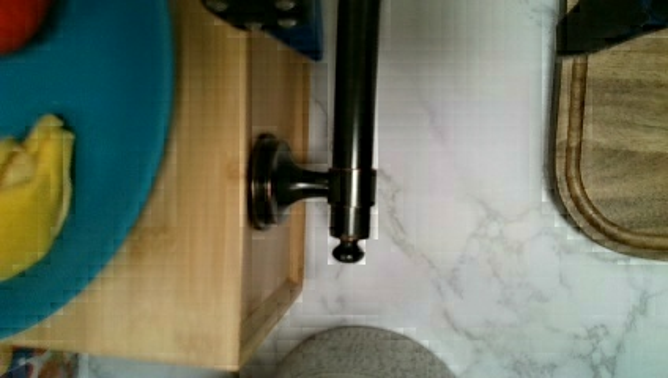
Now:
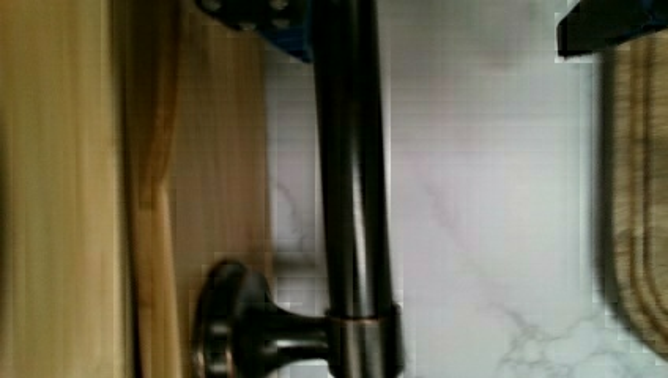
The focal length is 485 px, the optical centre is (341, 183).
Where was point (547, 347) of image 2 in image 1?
[504, 227]
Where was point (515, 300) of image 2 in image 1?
[484, 192]
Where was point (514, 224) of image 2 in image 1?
[488, 137]
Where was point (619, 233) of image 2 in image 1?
[560, 142]
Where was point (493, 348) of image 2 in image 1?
[466, 227]
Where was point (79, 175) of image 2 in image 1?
[223, 52]
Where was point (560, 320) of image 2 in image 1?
[515, 208]
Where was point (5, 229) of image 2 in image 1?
[176, 81]
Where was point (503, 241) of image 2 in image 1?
[479, 150]
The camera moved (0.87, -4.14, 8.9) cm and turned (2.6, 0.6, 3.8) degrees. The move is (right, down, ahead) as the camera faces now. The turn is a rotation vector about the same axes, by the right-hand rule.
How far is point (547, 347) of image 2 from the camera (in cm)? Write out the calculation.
In image 1: (504, 227)
Lens distortion: small
With the camera's turn undone = (504, 227) rotated by (-2.6, -0.6, -3.8) degrees = (502, 238)
Disparity in y = 238 - 347 = -109 px
Pixels from centre = 238 - 183 = 55 px
Depth = (focal length * move down - pixels from centre * move ahead) / disparity = (485 * (-4.14) - 55 * 8.9) / (-109) = (-2007.9 - 489.5) / (-109) = -2497.4 / (-109) = 22.9 cm
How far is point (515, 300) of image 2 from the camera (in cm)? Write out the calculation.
In image 1: (484, 192)
Lens distortion: small
With the camera's turn undone = (484, 192) rotated by (-2.6, -0.6, -3.8) degrees = (480, 205)
Disparity in y = 205 - 300 = -95 px
Pixels from centre = 205 - 183 = 22 px
Depth = (focal length * move down - pixels from centre * move ahead) / disparity = (485 * (-4.14) - 22 * 8.9) / (-95) = (-2007.9 - 195.8) / (-95) = -2203.7 / (-95) = 23.2 cm
